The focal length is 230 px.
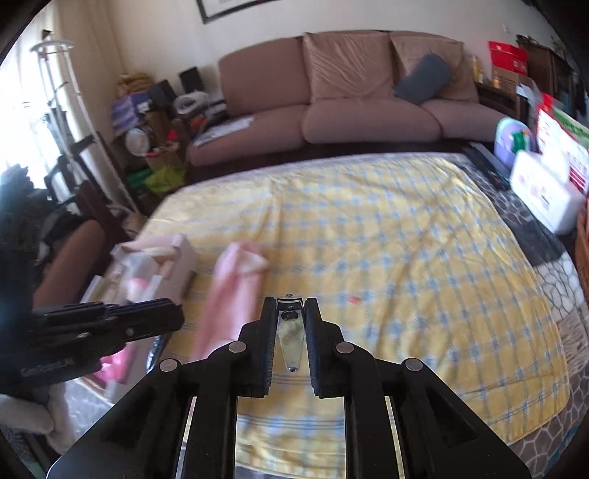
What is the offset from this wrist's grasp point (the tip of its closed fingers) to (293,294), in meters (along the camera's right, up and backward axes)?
(0.004, -0.022, -0.133)

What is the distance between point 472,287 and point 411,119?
2.825 ft

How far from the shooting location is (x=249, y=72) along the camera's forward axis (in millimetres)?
1171

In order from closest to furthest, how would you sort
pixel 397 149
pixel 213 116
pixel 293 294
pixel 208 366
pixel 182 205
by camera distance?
pixel 208 366
pixel 293 294
pixel 182 205
pixel 397 149
pixel 213 116

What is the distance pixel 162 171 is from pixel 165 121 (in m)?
0.630

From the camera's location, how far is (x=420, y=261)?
0.816 feet

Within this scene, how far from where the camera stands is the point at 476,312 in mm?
179

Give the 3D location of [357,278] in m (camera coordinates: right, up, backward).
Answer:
(0.081, -0.039, -0.258)

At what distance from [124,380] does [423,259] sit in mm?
373

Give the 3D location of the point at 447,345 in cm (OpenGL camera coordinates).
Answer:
(15.8, -10.0, -16.9)

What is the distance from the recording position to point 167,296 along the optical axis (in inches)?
9.94

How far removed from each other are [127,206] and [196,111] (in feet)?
2.294

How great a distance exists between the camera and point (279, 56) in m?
1.087

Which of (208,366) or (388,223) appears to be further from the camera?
(388,223)

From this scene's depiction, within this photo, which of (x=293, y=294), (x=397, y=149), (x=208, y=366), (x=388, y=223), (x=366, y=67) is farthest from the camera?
(x=366, y=67)

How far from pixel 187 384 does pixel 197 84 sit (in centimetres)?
181.2

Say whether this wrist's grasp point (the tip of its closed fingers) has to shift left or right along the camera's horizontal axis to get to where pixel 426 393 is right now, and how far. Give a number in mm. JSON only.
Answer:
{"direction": "right", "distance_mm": 42}

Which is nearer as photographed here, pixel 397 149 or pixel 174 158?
pixel 397 149

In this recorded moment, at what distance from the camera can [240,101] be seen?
128.1cm

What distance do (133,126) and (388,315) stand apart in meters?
1.905

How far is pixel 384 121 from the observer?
2.567 feet

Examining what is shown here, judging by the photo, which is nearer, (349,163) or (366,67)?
(349,163)

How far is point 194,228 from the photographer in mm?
413

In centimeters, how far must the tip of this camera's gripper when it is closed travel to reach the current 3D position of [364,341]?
11.8

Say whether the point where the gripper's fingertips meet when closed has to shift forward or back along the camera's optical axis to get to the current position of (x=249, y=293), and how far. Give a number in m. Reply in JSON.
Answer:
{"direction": "forward", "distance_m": 0.121}

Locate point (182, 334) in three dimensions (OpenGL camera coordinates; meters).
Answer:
(-0.135, -0.113, -0.248)

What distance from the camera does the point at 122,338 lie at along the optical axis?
102 millimetres
